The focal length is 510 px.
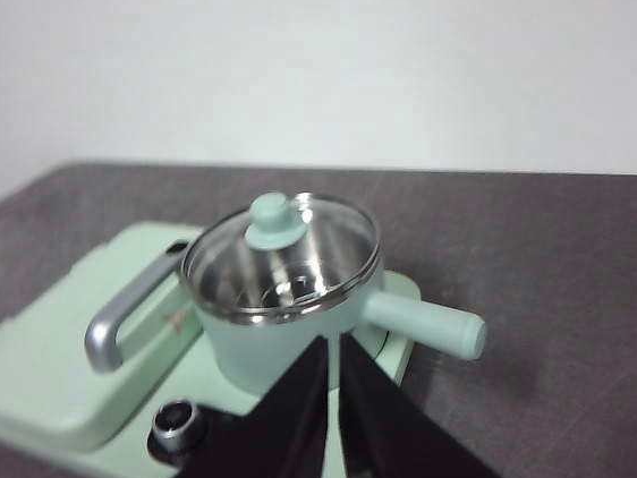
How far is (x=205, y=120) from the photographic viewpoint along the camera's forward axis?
89.5 cm

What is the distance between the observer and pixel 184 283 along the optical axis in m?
0.377

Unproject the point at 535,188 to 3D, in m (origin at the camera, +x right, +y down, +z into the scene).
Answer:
(0.291, -0.068, 0.679)

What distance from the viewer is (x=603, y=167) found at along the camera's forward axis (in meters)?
0.685

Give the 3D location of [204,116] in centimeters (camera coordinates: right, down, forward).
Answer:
(-19.8, -21.4, 89.1)

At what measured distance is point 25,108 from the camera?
1.046 meters

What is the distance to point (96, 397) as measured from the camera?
384 millimetres

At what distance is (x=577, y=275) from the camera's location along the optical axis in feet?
1.734

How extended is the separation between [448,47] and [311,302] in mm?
484

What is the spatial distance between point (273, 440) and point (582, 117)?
2.322ft

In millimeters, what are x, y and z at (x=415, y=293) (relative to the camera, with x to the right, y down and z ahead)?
(89, 50, 465)

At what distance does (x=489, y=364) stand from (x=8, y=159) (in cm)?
113.3

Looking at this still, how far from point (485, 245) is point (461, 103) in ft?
0.753

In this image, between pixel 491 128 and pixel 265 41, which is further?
pixel 265 41

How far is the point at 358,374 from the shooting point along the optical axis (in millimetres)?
99

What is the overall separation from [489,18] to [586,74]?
0.460ft

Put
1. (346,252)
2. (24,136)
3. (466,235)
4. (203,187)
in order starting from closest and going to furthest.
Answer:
(346,252)
(466,235)
(203,187)
(24,136)

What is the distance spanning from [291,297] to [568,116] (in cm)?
46.8

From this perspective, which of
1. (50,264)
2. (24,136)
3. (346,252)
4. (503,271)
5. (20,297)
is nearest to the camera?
(346,252)

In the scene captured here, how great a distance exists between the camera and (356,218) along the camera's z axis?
420 millimetres

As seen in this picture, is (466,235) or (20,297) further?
(20,297)

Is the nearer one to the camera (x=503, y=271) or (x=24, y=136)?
(x=503, y=271)

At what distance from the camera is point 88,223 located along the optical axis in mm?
820
